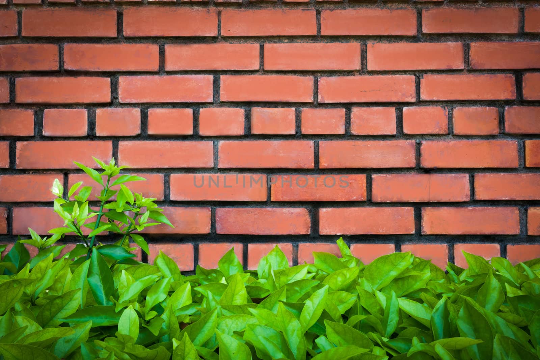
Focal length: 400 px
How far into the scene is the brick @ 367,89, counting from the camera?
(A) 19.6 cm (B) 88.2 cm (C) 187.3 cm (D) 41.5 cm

B

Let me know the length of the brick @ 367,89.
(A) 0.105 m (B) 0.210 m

B

